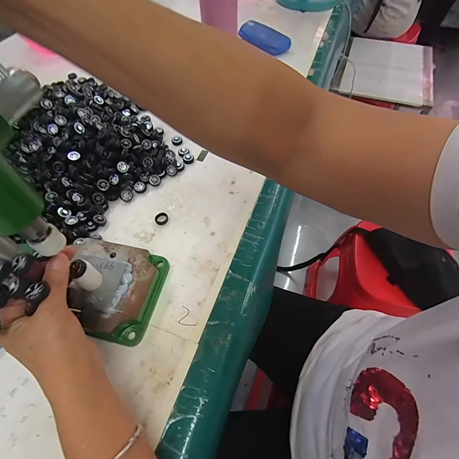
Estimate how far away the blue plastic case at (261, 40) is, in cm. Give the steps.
Opposite edges: (241, 25), (288, 50)
Real span ~ 13.5 cm
Apparent span = sqrt((288 - 241)**2 + (50 - 25)**2) = 53 px
Focal length ~ 270 px
Distance = focal length * real span / apparent span = 270 * 13.5 / 53 = 68.8 cm
